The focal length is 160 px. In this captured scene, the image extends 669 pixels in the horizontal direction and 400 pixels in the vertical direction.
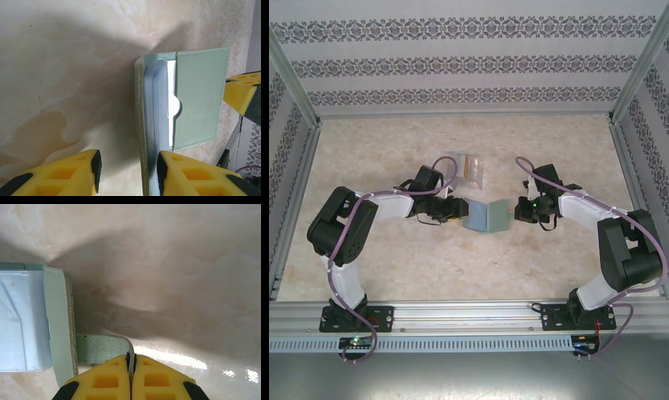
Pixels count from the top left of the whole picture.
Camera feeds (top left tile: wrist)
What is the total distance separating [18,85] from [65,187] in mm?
48

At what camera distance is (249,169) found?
25.10 inches

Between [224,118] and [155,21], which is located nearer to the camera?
[155,21]

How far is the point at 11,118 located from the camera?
71 millimetres

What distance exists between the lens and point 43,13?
0.239ft

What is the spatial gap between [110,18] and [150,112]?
6.4 centimetres

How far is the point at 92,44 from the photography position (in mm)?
94

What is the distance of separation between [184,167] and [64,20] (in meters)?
0.091

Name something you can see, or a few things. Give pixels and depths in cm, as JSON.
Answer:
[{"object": "card holder", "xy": [199, 98], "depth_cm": 15.2}]

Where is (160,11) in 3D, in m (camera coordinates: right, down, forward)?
(0.028, -0.075, 0.136)

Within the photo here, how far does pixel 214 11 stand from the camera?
0.225 meters

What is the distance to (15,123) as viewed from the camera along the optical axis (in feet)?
0.236

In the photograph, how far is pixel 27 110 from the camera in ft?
0.246

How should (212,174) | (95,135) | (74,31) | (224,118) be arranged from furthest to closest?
1. (224,118)
2. (95,135)
3. (74,31)
4. (212,174)

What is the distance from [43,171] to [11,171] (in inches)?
0.87

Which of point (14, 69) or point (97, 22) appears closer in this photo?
point (14, 69)

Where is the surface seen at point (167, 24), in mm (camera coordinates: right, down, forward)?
(36, -69, 146)

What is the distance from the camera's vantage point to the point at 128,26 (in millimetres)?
112
